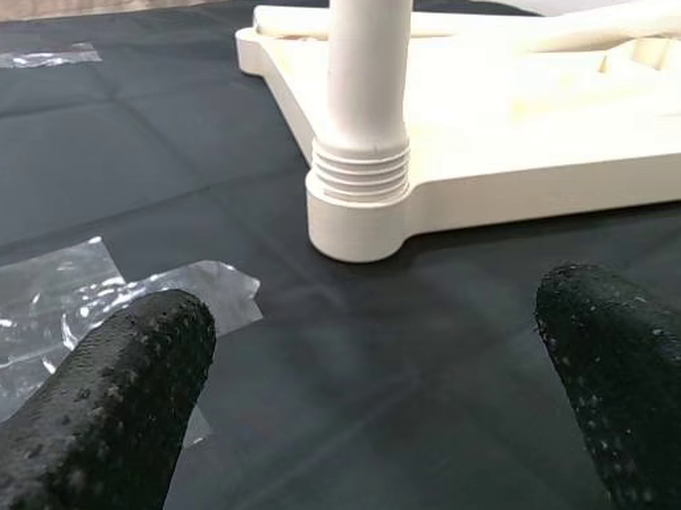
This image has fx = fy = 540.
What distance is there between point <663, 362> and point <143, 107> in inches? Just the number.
17.0

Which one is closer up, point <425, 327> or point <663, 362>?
point <663, 362>

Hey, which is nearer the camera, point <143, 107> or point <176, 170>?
point <176, 170>

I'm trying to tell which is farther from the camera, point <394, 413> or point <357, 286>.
point <357, 286>

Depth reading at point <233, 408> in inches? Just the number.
7.5

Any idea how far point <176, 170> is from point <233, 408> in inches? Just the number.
7.8

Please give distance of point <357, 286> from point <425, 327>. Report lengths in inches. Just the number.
1.5

